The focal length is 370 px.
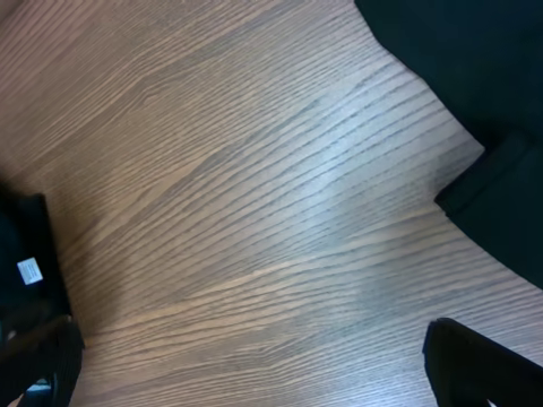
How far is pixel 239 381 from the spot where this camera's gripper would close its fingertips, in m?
0.32

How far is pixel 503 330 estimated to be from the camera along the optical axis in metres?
0.30

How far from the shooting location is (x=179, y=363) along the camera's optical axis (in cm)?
39.3

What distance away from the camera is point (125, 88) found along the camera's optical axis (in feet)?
1.21

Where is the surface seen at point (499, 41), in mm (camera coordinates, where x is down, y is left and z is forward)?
(-114, -160, 263)

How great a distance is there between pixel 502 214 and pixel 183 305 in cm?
29.8

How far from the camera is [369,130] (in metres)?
0.31

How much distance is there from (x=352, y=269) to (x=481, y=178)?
0.12 metres

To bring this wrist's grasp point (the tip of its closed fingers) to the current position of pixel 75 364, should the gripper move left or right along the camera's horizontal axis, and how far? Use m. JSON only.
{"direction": "left", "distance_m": 0.045}

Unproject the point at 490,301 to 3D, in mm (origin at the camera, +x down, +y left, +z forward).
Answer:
(77, -173, 298)

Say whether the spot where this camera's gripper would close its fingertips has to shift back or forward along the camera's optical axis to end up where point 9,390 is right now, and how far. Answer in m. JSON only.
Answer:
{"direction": "back", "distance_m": 0.029}

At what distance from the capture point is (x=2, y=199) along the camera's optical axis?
40.9cm

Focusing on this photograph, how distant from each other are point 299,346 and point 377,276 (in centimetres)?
10.2

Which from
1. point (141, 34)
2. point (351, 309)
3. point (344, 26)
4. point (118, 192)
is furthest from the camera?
point (118, 192)

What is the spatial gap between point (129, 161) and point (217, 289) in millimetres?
163

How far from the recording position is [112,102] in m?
0.38

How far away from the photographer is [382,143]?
0.31 meters

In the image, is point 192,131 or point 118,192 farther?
point 118,192

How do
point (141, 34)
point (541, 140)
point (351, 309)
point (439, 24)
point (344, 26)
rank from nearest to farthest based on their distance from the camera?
1. point (541, 140)
2. point (439, 24)
3. point (344, 26)
4. point (351, 309)
5. point (141, 34)

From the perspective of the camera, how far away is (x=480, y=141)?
0.28 m

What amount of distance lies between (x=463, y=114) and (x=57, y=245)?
1.444ft

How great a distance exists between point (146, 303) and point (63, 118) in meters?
0.23

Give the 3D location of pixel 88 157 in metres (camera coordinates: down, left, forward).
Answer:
(-0.051, 0.202, 0.394)

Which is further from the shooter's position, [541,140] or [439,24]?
[439,24]

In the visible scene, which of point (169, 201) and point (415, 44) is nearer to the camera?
point (415, 44)

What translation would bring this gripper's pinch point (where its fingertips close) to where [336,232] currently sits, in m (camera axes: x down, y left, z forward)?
(-0.009, -0.062, 0.231)

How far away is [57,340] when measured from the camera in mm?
82
